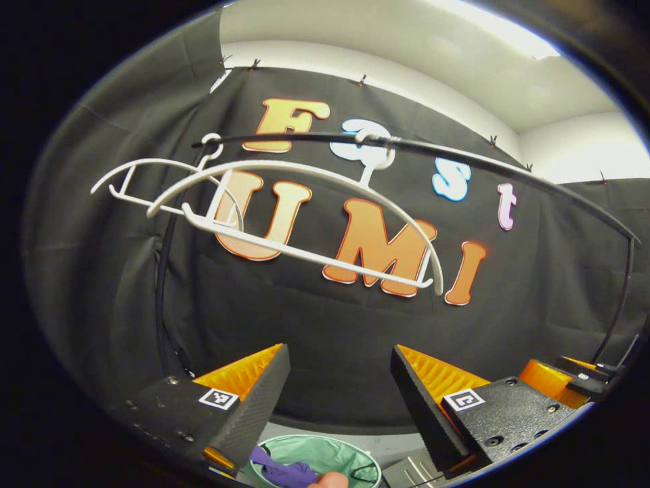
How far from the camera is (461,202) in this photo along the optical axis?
70.8 cm

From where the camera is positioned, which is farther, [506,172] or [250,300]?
[250,300]

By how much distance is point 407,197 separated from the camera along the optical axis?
719 mm

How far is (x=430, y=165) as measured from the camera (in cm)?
71.8

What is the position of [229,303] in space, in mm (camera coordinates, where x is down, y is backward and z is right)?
(251, -739, -368)

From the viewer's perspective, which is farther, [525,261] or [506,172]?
[525,261]

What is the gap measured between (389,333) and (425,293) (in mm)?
213

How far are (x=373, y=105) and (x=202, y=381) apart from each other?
106.0 cm

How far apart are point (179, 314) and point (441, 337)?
108.8 cm

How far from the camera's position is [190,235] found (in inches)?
29.36

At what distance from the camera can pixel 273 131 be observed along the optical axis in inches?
28.06

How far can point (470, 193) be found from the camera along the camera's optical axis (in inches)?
27.73

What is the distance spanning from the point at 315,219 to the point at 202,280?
0.524m

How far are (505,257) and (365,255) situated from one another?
64.4cm

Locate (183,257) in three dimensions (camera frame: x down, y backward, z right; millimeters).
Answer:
(57, -738, -571)

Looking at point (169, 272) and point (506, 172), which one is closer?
point (506, 172)

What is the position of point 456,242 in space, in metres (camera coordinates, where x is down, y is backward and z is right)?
(-0.009, -0.714, 0.498)

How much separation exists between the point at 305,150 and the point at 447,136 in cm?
61.3

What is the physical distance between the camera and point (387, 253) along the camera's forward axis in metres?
0.715

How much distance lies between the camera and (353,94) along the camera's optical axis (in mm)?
746

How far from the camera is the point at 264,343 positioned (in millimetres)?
723
